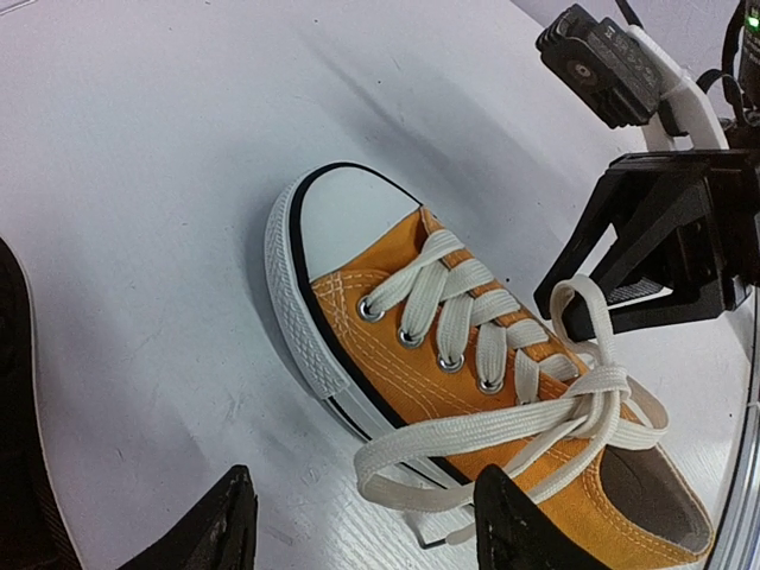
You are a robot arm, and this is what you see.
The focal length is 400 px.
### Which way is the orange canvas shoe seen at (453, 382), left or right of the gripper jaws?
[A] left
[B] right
[B]

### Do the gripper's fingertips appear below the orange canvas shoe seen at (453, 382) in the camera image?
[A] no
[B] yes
[B]

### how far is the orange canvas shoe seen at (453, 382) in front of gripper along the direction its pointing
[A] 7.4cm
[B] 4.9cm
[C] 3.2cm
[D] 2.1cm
[B]

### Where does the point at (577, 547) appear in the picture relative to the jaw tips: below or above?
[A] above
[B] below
[B]

